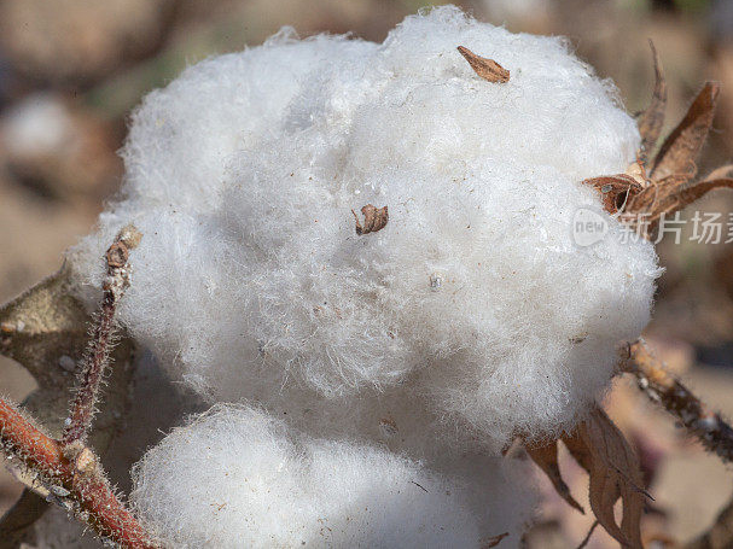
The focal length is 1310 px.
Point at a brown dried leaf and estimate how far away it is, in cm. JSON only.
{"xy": [653, 110], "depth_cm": 17.1}
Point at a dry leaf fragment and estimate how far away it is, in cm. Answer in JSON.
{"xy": [667, 165], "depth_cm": 16.8}
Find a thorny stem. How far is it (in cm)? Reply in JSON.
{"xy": [99, 338], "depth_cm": 14.2}
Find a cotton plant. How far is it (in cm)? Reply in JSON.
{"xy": [371, 273], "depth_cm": 14.4}
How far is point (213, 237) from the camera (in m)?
0.16
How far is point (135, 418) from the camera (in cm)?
16.7
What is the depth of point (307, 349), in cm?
14.7
